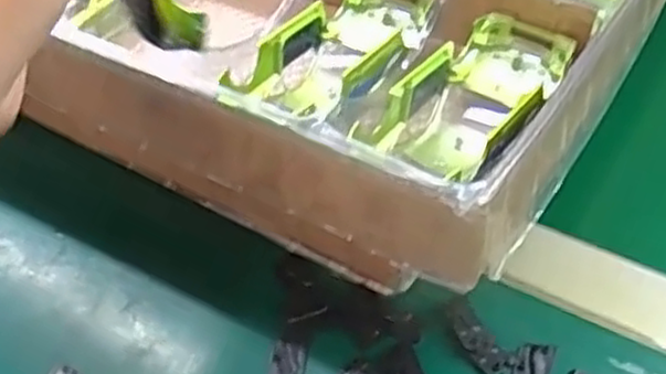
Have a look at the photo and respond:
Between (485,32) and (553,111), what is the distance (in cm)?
8.6

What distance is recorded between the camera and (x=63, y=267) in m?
0.43

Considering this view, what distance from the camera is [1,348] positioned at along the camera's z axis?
39.6cm

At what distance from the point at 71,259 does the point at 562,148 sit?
26.1cm

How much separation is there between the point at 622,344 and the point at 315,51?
21.3cm

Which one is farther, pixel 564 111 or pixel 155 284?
pixel 155 284

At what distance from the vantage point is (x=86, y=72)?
39.8 cm

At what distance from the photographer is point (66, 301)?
413mm

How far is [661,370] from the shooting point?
0.37m

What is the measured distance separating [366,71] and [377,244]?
0.09 m

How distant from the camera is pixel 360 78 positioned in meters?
0.39

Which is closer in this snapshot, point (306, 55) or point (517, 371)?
point (517, 371)

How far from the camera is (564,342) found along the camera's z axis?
37.9 cm

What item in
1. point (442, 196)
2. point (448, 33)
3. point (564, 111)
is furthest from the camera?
point (448, 33)

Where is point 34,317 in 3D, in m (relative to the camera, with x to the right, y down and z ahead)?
(-0.153, 0.067, 0.407)

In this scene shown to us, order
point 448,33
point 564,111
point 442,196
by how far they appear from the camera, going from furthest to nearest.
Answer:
point 448,33 → point 564,111 → point 442,196

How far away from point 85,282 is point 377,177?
0.600ft

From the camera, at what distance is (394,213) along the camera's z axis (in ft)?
1.09

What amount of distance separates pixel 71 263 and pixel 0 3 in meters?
0.22

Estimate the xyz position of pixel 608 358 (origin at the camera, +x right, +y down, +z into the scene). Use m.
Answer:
(0.127, 0.079, 0.374)

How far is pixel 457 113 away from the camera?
403mm

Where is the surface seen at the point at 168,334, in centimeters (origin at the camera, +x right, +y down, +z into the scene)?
(-8.2, 7.3, 39.5)

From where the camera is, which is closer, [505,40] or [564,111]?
[564,111]
